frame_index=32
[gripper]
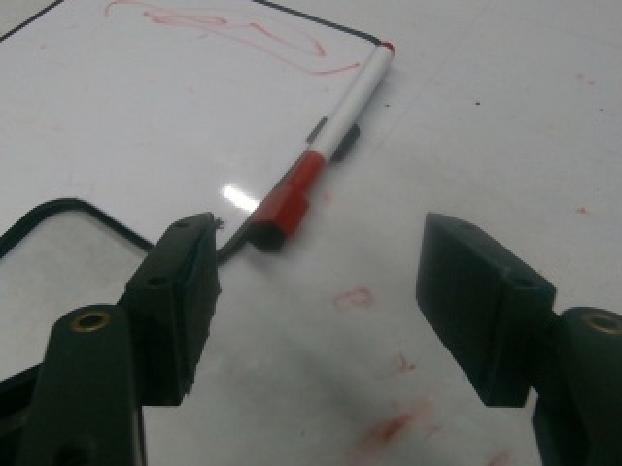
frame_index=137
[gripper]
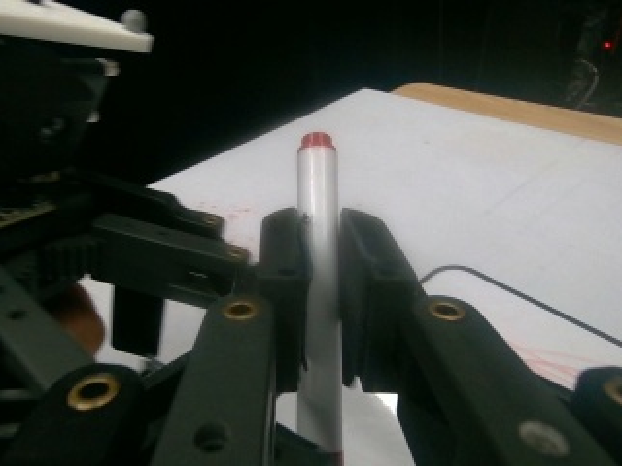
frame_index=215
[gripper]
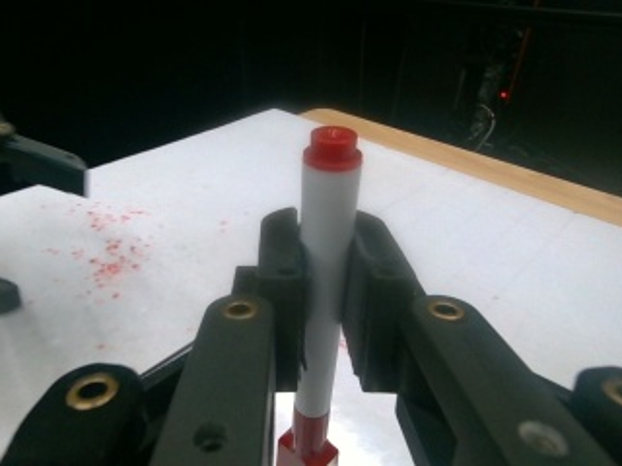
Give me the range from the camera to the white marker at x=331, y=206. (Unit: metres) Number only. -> 0.084
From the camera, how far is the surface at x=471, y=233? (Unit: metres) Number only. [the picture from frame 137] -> 0.308
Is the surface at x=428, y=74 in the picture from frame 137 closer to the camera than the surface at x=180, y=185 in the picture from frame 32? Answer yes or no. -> no
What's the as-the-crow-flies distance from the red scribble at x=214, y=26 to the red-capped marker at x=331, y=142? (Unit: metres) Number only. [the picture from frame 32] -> 0.115
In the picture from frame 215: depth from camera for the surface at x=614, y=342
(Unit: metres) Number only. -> 0.259
